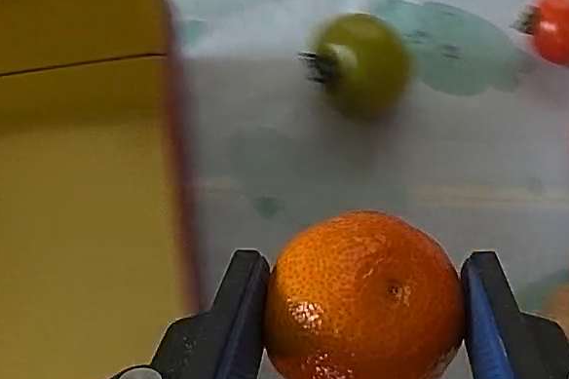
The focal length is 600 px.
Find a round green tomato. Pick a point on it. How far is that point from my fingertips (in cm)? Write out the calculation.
Where the fingertips would meet: at (365, 270), depth: about 13.1 cm
Round green tomato: at (360, 64), depth: about 20.1 cm
Ahead = object depth - fingertip depth = 20.1 - 13.1 = 7.0 cm
Right of the fingertips: about -0.2 cm
Down from the fingertips: about -5.1 cm
Straight-line distance = sqrt(ahead^2 + right^2 + down^2) = sqrt(7.0^2 + (-0.2)^2 + (-5.1)^2) = 8.7 cm
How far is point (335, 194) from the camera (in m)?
0.21
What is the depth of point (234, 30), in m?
0.24
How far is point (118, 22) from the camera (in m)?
0.20
